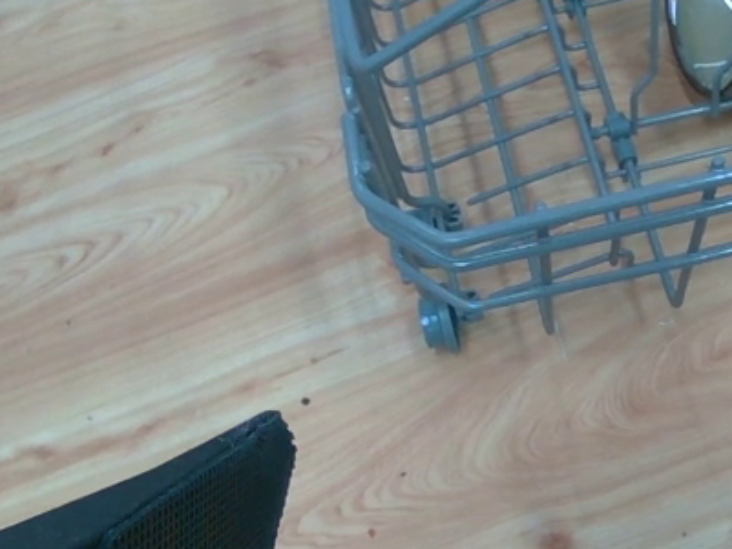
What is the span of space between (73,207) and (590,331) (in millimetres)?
318

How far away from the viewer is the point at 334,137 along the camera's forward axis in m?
0.495

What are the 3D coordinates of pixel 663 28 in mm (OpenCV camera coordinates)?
(182, -152, 468)

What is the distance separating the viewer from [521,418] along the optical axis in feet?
1.264

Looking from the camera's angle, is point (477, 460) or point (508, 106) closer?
point (477, 460)

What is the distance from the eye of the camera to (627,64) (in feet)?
1.523

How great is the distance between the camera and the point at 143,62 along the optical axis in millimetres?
560

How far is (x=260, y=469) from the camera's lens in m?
0.138

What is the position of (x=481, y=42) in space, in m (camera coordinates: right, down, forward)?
(0.073, -0.144, 0.497)

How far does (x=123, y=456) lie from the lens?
433 millimetres

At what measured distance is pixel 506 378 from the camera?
397 millimetres

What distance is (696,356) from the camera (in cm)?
37.5

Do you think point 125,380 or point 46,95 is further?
point 46,95

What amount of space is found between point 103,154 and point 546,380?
12.30 inches

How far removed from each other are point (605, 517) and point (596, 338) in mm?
92

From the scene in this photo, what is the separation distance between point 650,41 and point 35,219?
38.6cm

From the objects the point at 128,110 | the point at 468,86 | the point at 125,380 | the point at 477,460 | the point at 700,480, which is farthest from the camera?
the point at 128,110

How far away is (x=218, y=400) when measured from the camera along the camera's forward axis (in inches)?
17.08

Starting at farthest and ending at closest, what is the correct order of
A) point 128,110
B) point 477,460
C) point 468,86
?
point 128,110 > point 468,86 > point 477,460

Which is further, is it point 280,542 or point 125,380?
point 125,380

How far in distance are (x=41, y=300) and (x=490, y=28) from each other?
12.26 inches

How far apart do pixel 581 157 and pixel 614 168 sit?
0.020 m

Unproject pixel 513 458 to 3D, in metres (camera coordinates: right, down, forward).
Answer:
(0.073, 0.091, 0.377)
